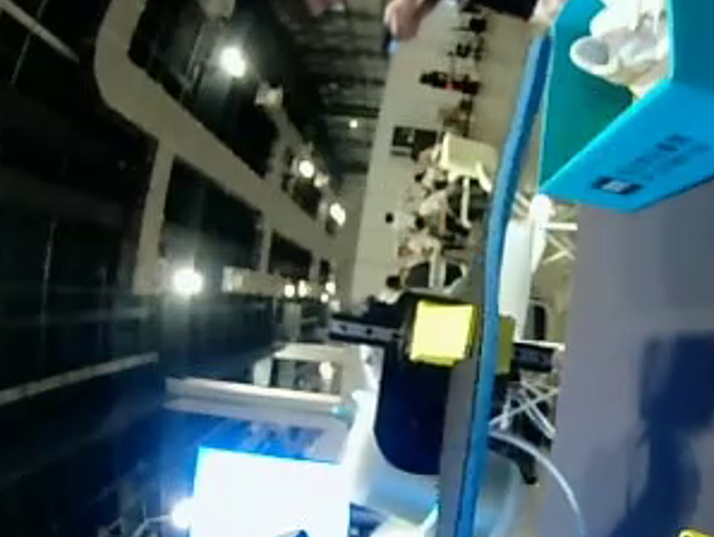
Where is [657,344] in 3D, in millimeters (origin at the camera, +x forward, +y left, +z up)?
(513, -351, -82)

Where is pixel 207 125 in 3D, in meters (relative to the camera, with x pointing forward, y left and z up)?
(6.637, 2.146, 1.990)

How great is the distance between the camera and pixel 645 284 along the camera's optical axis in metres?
0.564

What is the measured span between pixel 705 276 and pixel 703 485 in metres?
0.218

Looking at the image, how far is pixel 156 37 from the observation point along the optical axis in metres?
5.420

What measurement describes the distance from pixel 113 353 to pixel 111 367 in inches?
6.54

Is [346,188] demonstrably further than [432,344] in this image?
Yes

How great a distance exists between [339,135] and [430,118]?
56.91 inches

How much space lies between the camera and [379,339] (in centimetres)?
29.2

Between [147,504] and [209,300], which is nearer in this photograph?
[147,504]

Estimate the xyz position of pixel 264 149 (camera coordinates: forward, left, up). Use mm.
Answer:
(7936, 1543, 1911)

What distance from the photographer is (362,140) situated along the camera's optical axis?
7757 millimetres

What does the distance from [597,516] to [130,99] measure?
19.917 feet

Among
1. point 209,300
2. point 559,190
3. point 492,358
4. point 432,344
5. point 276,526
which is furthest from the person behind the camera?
point 209,300

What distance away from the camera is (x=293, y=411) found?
6.096m

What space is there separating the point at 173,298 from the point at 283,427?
88.33 inches

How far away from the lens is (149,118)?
220.71 inches

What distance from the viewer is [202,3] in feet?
19.513

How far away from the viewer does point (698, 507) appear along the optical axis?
36.1 cm

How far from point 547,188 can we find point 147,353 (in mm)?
6202

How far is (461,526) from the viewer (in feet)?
0.457

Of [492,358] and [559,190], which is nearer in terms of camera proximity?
[492,358]

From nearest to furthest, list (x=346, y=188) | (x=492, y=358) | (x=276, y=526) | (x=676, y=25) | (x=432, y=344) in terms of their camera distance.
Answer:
(x=492, y=358), (x=432, y=344), (x=676, y=25), (x=276, y=526), (x=346, y=188)
